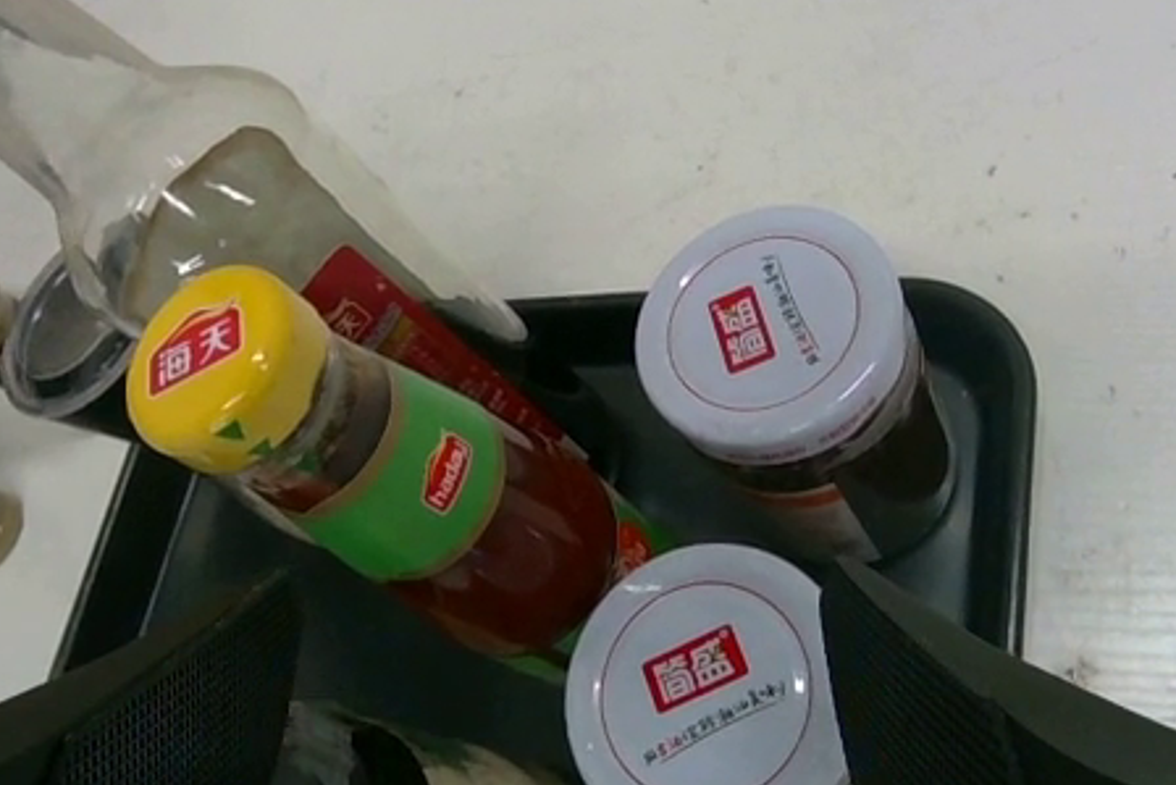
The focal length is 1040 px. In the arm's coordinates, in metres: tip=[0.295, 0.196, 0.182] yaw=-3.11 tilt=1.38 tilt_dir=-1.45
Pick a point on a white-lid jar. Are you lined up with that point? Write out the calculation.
White-lid jar: pixel (696, 707)
Where the gripper would land if lowered straight down: (720, 693)
Gap right in the image ≈ -0.005 m
Gap up in the image ≈ -0.003 m
Image right, in the arm's axes = (cos(yaw), sin(yaw)) = (cos(-3.11), sin(-3.11)) = (-1.000, -0.032)
Image up, in the arm's axes = (-sin(yaw), cos(yaw)) = (0.032, -1.000)
Move = gap right * image right + gap up * image up = -0.005 * (-1.000, -0.032) + (-0.003) * (0.032, -1.000) = (0.005, 0.003) m
Target = tip + move = (0.295, 0.196) + (0.005, 0.003) = (0.300, 0.199) m
Distance to move = sqrt(0.005^2 + 0.003^2) = 0.006 m
Lined up (within 0.02 m)? 0.006 < 0.02, so yes
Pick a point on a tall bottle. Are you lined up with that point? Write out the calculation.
Tall bottle: pixel (143, 156)
Where the gripper would land if lowered straight down: (720, 693)
Gap right in the image ≈ -0.072 m
Gap up in the image ≈ 0.087 m
Image right, in the arm's axes = (cos(yaw), sin(yaw)) = (cos(-3.11), sin(-3.11)) = (-1.000, -0.032)
Image up, in the arm's axes = (-sin(yaw), cos(yaw)) = (0.032, -1.000)
Move = gap right * image right + gap up * image up = -0.072 * (-1.000, -0.032) + 0.087 * (0.032, -1.000) = (0.075, -0.085) m
Target = tip + move = (0.295, 0.196) + (0.075, -0.085) = (0.370, 0.111) m
Distance to move = sqrt(0.075^2 + (-0.085)^2) = 0.113 m
Lined up (within 0.02 m)? 0.113 >= 0.02, so no
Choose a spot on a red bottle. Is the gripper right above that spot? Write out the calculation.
Red bottle: pixel (455, 497)
Where the gripper would land if lowered straight down: (720, 693)
Gap right in the image ≈ -0.035 m
Gap up in the image ≈ 0.031 m
Image right, in the arm's axes = (cos(yaw), sin(yaw)) = (cos(-3.11), sin(-3.11)) = (-1.000, -0.032)
Image up, in the arm's axes = (-sin(yaw), cos(yaw)) = (0.032, -1.000)
Move = gap right * image right + gap up * image up = -0.035 * (-1.000, -0.032) + 0.031 * (0.032, -1.000) = (0.036, -0.030) m
Target = tip + move = (0.295, 0.196) + (0.036, -0.030) = (0.331, 0.166) m
Distance to move = sqrt(0.036^2 + (-0.030)^2) = 0.047 m
Lined up (within 0.02 m)? 0.047 >= 0.02, so no
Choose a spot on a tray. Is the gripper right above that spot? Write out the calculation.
Tray: pixel (983, 497)
Where the gripper would land if lowered straight down: (720, 693)
Gap right in the image ≈ 0.050 m
Gap up in the image ≈ 0.068 m
Image right, in the arm's axes = (cos(yaw), sin(yaw)) = (cos(-3.11), sin(-3.11)) = (-1.000, -0.032)
Image up, in the arm's axes = (-sin(yaw), cos(yaw)) = (0.032, -1.000)
Move = gap right * image right + gap up * image up = 0.050 * (-1.000, -0.032) + 0.068 * (0.032, -1.000) = (-0.048, -0.070) m
Target = tip + move = (0.295, 0.196) + (-0.048, -0.070) = (0.247, 0.126) m
Distance to move = sqrt((-0.048)^2 + (-0.070)^2) = 0.085 m
Lined up (within 0.02 m)? 0.085 >= 0.02, so no
